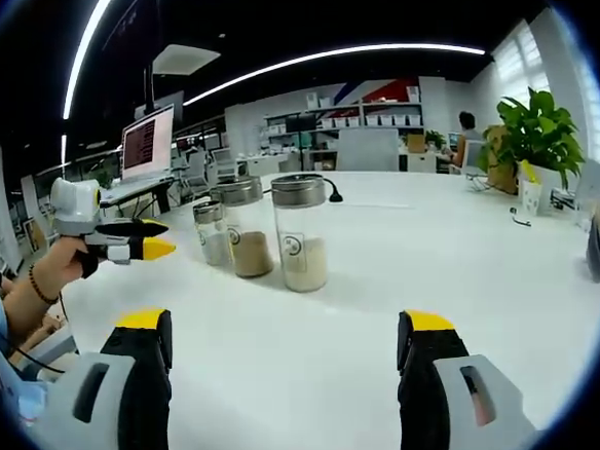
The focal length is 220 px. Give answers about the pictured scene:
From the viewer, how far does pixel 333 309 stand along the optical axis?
0.674ft

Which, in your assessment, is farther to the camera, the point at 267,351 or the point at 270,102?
the point at 270,102

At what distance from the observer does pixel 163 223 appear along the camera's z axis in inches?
20.82

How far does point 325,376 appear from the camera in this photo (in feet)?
0.436

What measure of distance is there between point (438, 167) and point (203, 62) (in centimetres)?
374.3

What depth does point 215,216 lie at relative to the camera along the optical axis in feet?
0.933

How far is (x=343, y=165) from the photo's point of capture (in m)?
1.544

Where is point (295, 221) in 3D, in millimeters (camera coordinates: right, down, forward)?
(-4, -3, 209)

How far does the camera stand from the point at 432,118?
369.3cm

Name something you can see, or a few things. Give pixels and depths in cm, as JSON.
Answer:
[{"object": "open laptop", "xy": [149, 147], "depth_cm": 58.1}]

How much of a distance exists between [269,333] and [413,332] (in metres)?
0.136

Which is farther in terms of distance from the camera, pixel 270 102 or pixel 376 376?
pixel 270 102

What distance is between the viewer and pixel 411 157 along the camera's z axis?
2477 millimetres

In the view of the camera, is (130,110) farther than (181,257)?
Yes

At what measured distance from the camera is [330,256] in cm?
30.7

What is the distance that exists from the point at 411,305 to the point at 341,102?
17.899ft

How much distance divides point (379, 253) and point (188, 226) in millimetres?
433

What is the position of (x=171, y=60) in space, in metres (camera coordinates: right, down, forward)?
(-1.788, -2.328, 1.981)
